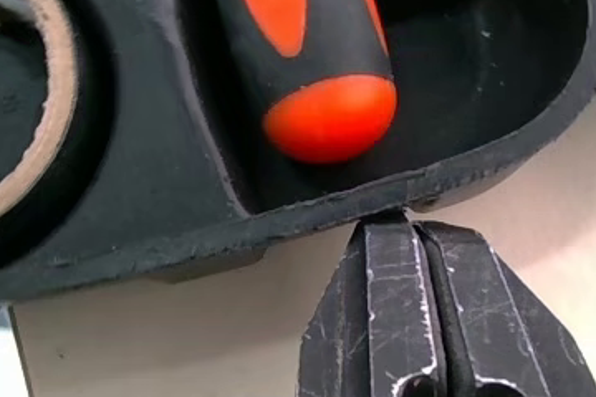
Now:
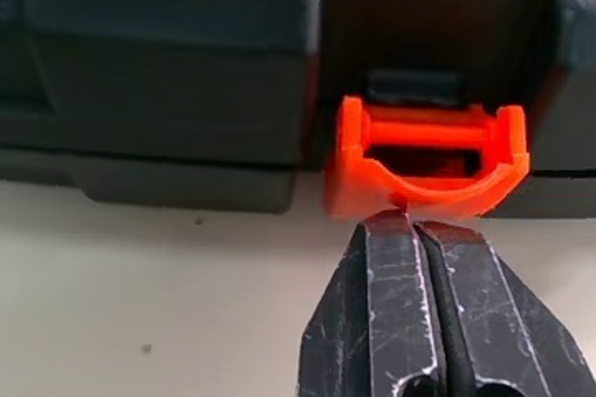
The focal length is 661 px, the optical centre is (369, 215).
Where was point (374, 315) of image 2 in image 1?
on the gripper
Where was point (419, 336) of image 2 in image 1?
on the gripper
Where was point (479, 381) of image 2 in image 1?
on the gripper
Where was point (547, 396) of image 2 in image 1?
on the gripper
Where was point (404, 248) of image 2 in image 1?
on the gripper
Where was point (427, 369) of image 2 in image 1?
on the gripper
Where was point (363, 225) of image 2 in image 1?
on the gripper
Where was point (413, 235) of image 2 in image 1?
on the gripper
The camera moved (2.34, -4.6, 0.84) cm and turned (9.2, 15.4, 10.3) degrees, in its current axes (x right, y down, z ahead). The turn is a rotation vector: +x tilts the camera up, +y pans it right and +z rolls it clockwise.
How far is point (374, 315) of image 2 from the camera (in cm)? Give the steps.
Same point in image 1: it moves with the camera, so can't triangulate
Estimated depth ~ 7.0 cm
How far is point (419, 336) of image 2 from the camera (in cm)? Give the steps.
Same point in image 1: it moves with the camera, so can't triangulate
Estimated depth ~ 6.7 cm
